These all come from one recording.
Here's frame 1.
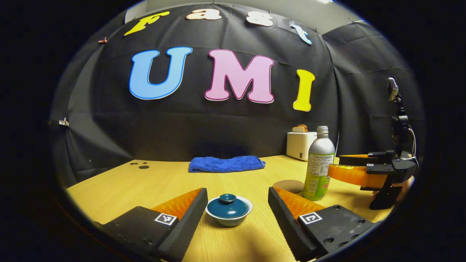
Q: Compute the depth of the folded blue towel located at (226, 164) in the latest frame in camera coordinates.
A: It's about 54.1 cm away.
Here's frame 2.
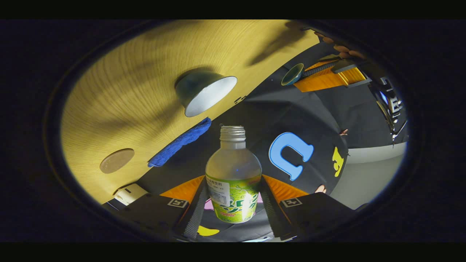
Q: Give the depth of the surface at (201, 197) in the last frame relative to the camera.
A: Somewhere near 9.4 cm.
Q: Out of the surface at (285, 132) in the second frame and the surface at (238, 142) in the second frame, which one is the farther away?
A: The surface at (285, 132) in the second frame is further away.
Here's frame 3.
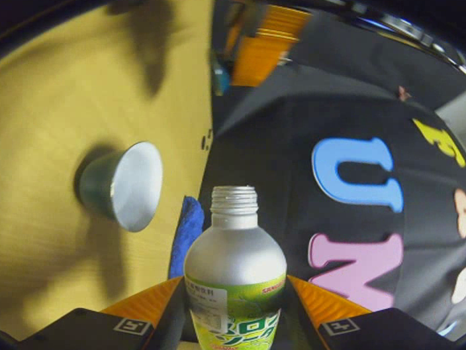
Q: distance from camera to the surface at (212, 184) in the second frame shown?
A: The surface at (212, 184) in the second frame shown sits about 10.9 cm away.
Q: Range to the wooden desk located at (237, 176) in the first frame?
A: Looks like 42.4 cm.
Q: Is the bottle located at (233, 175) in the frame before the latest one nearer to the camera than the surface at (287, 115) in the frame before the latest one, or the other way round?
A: The bottle located at (233, 175) in the frame before the latest one.
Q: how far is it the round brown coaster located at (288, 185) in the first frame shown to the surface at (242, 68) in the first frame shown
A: I get 62.2 cm.
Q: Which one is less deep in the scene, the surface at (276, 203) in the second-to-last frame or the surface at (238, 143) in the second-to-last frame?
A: The surface at (276, 203) in the second-to-last frame, I think.
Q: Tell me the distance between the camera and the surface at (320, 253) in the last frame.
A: Somewhere near 50.7 cm.
